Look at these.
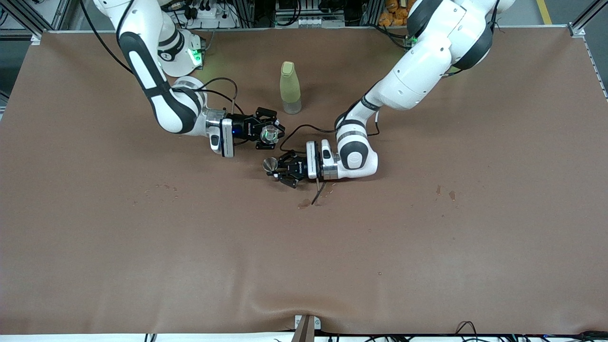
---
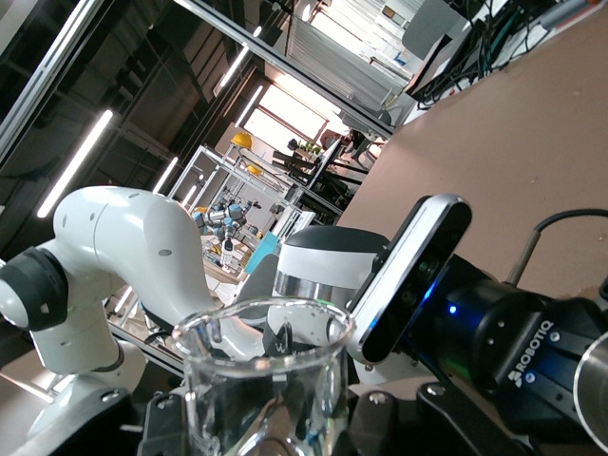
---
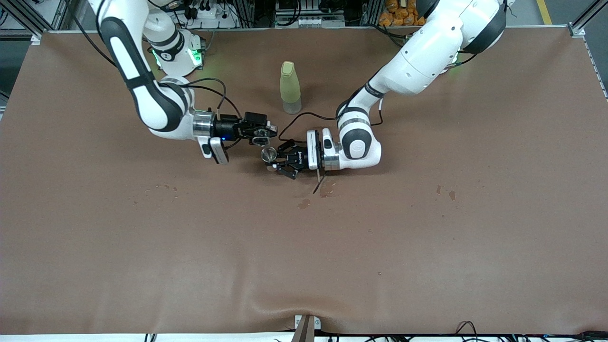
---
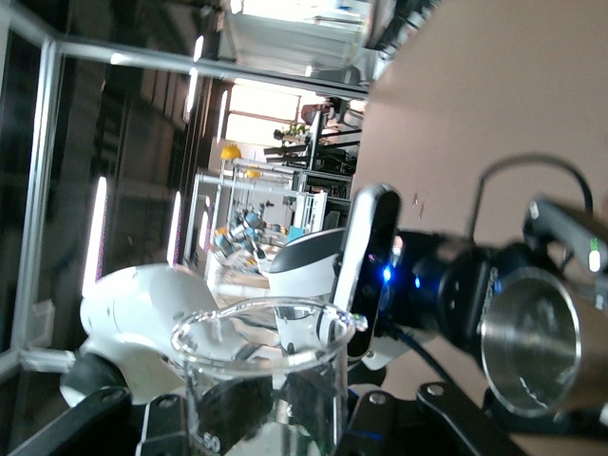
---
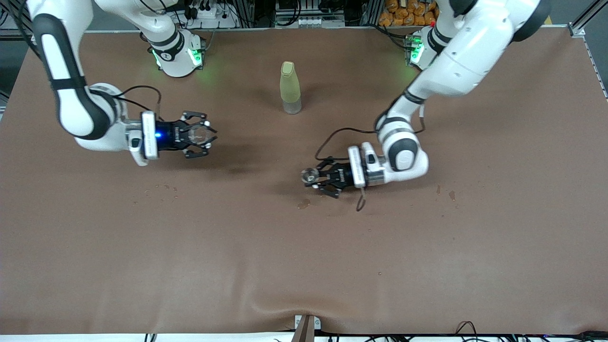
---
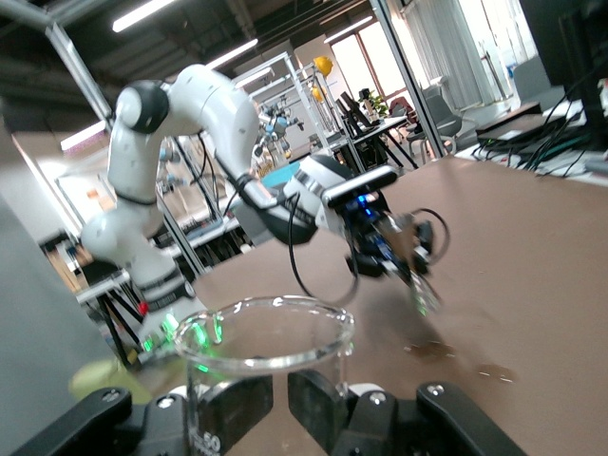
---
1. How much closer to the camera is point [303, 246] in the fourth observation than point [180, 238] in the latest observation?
1277 mm.
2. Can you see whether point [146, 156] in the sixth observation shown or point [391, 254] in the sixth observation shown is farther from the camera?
Point [146, 156] in the sixth observation shown.
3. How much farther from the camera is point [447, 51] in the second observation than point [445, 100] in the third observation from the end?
458 mm.
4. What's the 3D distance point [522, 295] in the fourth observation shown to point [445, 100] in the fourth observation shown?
599 mm.
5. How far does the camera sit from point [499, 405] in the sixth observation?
404 mm.
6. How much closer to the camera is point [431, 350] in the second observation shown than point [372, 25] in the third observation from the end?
1044 mm.
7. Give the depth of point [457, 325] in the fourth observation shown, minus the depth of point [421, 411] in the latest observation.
120 mm.
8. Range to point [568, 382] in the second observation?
143 mm.
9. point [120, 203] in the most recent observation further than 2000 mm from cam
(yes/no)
No.
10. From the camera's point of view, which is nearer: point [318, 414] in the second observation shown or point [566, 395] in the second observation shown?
Point [318, 414] in the second observation shown.
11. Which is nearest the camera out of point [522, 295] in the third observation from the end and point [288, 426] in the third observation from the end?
Point [288, 426] in the third observation from the end.
